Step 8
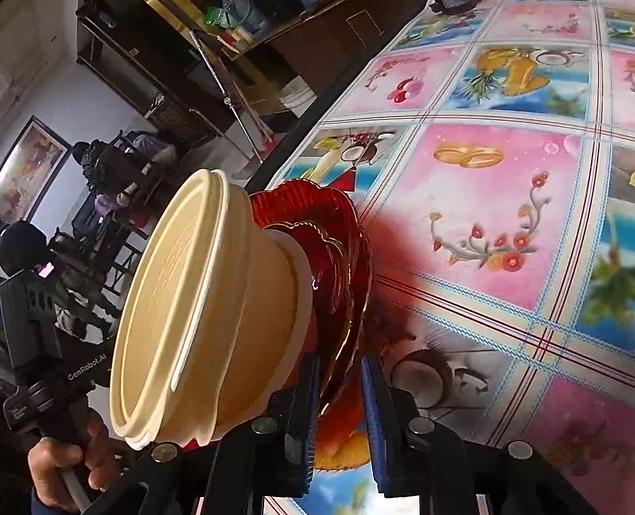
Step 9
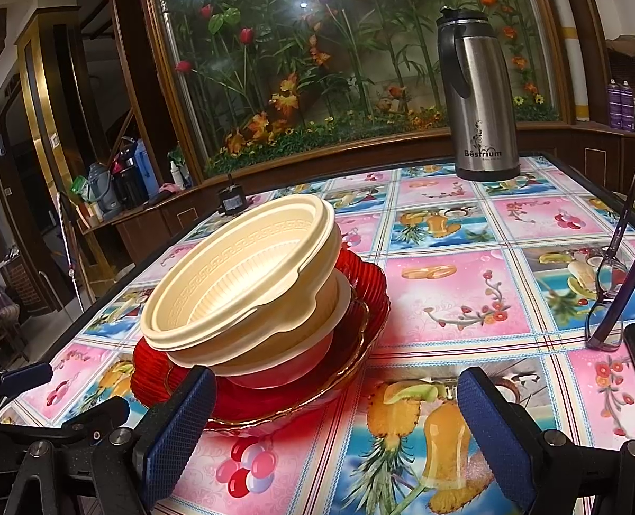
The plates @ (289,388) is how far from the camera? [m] 0.20
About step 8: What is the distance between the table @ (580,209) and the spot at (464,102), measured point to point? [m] 0.14
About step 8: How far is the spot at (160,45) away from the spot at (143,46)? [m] 0.27
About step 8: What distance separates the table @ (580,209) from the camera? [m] 0.13
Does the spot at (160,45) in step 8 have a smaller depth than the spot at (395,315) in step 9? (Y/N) N.
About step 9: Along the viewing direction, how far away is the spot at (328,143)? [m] 1.40
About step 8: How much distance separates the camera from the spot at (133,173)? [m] 2.56
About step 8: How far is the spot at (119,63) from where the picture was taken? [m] 3.25
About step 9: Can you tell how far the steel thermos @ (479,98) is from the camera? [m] 0.43
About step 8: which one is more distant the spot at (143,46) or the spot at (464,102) spot at (143,46)
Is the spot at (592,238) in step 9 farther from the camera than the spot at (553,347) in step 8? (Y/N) Y.
